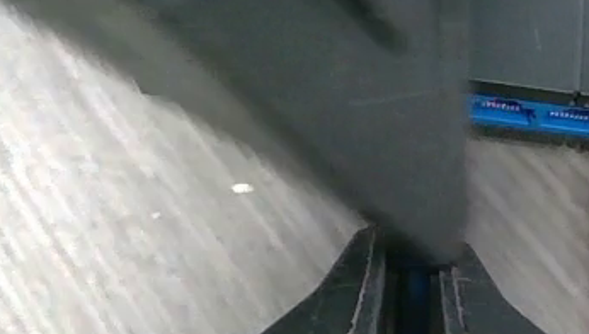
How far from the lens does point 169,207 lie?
0.163 m

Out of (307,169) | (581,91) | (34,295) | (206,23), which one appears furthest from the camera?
(34,295)

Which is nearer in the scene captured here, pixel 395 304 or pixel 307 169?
pixel 307 169

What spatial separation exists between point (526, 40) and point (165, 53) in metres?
0.079

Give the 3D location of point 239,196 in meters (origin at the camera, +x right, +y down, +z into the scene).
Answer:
(-0.011, 0.006, 0.162)

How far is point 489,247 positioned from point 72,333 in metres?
0.086

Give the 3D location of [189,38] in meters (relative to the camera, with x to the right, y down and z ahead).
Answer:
(-0.010, -0.013, 0.076)

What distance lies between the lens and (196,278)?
0.516 feet

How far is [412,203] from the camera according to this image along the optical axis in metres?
0.110

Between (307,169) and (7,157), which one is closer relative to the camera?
(307,169)

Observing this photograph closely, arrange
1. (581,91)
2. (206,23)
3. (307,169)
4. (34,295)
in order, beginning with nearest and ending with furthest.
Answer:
(206,23), (307,169), (581,91), (34,295)

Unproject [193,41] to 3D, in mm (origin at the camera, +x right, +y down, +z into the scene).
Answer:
(-10, -12, 77)

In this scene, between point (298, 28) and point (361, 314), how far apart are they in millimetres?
40

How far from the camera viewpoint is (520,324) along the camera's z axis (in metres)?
0.093

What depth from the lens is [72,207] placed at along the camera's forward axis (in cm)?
16.6

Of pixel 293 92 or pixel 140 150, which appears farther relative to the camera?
pixel 140 150

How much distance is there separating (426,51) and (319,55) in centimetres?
2.1

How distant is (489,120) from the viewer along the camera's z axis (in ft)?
0.472

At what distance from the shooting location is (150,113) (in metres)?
0.170

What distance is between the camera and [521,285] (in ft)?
0.485

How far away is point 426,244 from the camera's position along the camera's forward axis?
0.117 m
